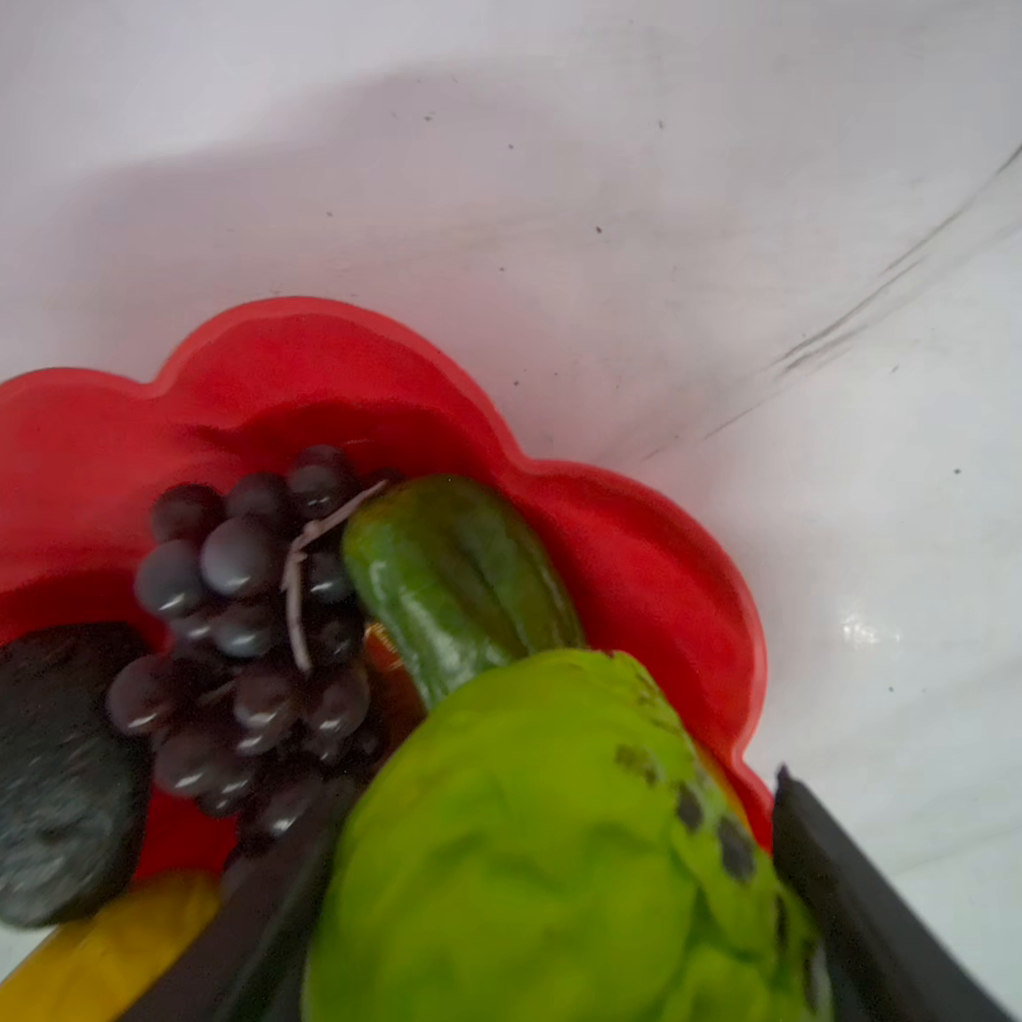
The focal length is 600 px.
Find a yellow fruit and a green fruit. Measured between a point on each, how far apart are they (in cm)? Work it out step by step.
Yellow fruit: at (105, 956), depth ≈ 16.5 cm
Green fruit: at (449, 563), depth ≈ 14.2 cm
Gap across the image ≈ 14.5 cm
Depth gap = 16.5 - 14.2 = 2.3 cm
Total distance = √(gap across the image² + depth gap²) = √(14.5² + 2.3²) = 14.7 cm
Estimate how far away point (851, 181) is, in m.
0.144
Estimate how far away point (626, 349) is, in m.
0.165
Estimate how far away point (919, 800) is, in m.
0.204
